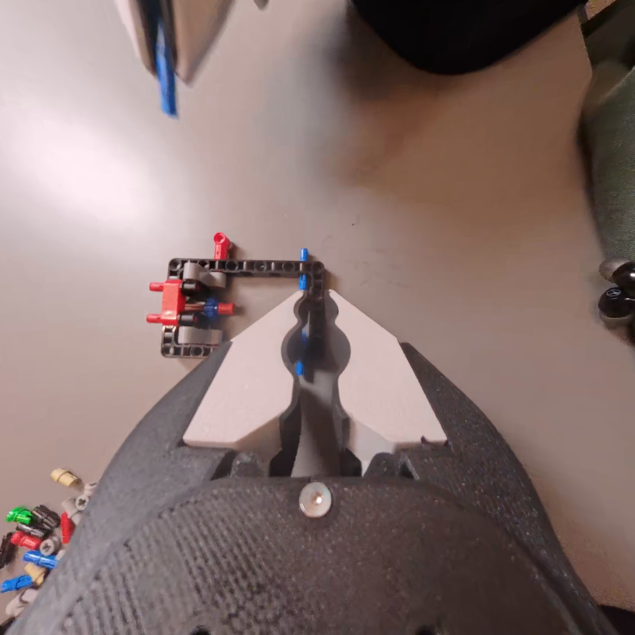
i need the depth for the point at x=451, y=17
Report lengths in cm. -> approximately 15.4 cm
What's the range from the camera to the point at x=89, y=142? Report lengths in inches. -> approximately 6.8 in
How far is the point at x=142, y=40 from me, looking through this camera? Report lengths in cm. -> approximately 7.9 cm
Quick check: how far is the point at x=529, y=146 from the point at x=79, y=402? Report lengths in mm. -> approximately 307 mm
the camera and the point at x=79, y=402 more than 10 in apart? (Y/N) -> N
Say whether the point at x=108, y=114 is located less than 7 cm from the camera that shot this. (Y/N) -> N
